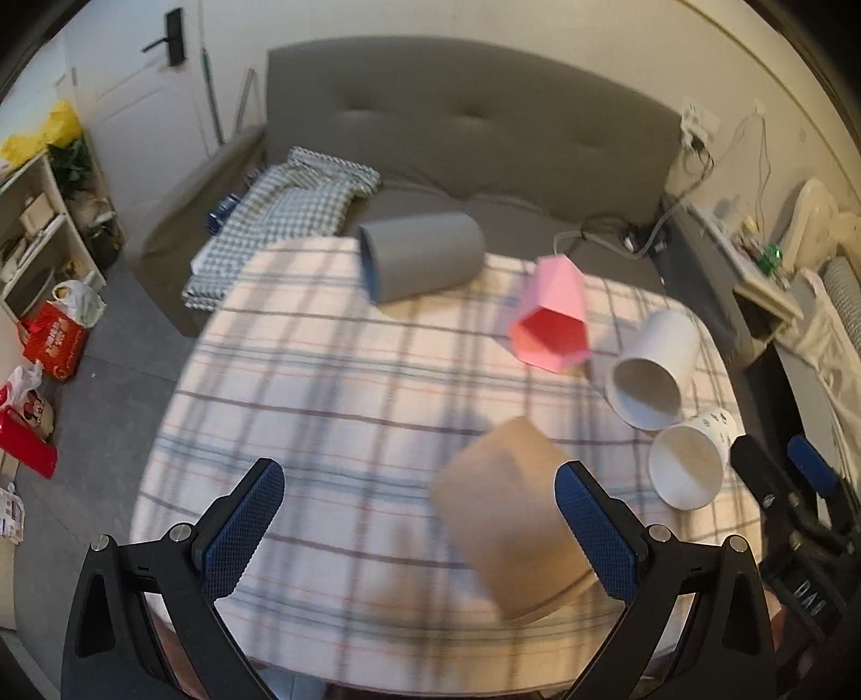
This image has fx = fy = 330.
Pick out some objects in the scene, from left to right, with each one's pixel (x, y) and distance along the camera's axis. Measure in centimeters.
checkered cloth: [310, 194], 65.6 cm
checkered cloth: [356, 580], 17.0 cm
gray sofa: [529, 147], 67.4 cm
white cup: [644, 386], 25.4 cm

